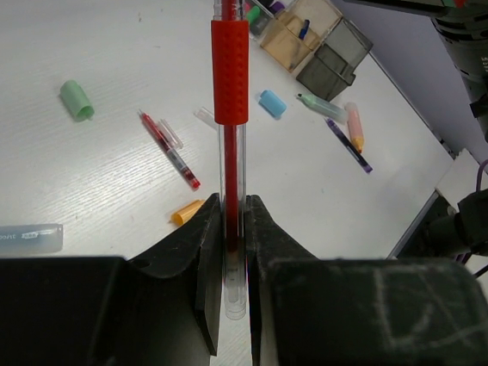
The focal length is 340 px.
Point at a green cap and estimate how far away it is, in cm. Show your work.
Position in the image: (72, 95)
Edges: (65, 83), (86, 118)
Span in pixels = sqrt((86 - 65)^2 + (118 - 83)^2) = 41 px
Actual span: about 4.4 cm
Depth = focal length * actual span / span in pixels = 340 * 4.4 / 41 = 36.5 cm
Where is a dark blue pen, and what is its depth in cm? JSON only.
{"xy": [367, 168], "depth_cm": 57.1}
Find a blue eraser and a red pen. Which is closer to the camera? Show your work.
Blue eraser: pixel (269, 101), depth: about 51.7 cm
Red pen: pixel (153, 128), depth: about 41.6 cm
Depths: 41.6 < 51.7
Answer: red pen
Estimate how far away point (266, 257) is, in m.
0.08
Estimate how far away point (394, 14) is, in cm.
72.5
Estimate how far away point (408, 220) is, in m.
0.57
